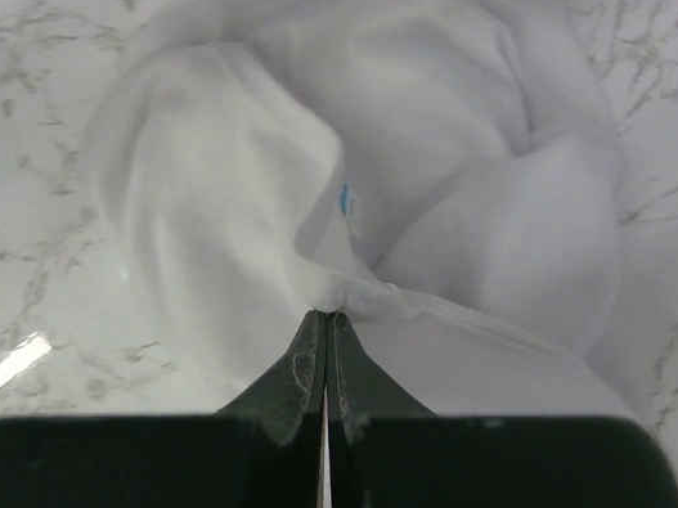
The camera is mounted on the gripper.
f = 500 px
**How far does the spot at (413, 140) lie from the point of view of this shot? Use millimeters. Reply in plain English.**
From where the picture was taken, the spot at (413, 140) is about 238 millimeters away.

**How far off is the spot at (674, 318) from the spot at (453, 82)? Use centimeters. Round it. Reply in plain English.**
Straight-line distance, the spot at (453, 82) to the spot at (674, 318): 15 centimeters.

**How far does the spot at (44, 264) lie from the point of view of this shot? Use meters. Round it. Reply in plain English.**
The spot at (44, 264) is at a depth of 0.28 meters.

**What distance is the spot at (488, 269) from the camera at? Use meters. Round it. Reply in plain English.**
The z-distance from the camera to the spot at (488, 269) is 0.23 meters.

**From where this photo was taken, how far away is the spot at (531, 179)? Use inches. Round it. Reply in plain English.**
The spot at (531, 179) appears at a camera distance of 9 inches.

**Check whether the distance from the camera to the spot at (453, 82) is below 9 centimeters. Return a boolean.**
False

